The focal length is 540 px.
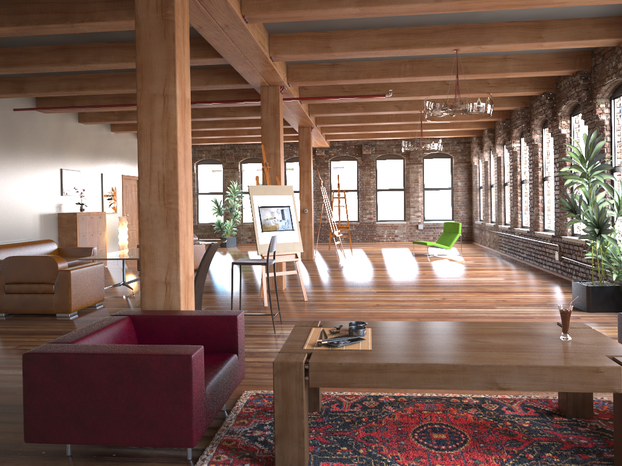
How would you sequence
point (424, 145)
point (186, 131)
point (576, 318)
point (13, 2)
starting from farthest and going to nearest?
point (424, 145), point (576, 318), point (13, 2), point (186, 131)

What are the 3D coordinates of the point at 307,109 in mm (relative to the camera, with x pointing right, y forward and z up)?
(-67, 10811, 1984)

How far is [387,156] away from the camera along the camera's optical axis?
17.2 m

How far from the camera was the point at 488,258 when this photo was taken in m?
12.1

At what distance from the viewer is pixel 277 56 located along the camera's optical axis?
6.60 m

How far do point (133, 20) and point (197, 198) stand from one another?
42.2ft

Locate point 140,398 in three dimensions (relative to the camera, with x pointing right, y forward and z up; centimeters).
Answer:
(-82, 257, -91)

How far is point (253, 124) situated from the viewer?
12568 mm

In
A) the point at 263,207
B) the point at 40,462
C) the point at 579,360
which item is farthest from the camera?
the point at 263,207

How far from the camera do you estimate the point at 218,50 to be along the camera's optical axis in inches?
243

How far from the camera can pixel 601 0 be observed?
4936 mm

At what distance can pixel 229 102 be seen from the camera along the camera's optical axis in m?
8.97

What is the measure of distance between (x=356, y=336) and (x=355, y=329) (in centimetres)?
9

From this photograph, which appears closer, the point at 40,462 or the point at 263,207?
the point at 40,462

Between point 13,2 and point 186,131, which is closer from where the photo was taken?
point 186,131

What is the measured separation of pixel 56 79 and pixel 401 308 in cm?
630

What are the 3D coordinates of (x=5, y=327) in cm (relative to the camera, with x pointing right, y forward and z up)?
(-334, 589, -131)

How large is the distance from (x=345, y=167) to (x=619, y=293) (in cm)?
1172

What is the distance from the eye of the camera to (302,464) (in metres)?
2.55

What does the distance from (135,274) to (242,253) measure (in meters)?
4.28

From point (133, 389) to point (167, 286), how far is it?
3.90 ft

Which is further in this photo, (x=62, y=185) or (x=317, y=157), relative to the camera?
(x=317, y=157)

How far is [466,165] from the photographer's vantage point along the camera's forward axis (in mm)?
16795
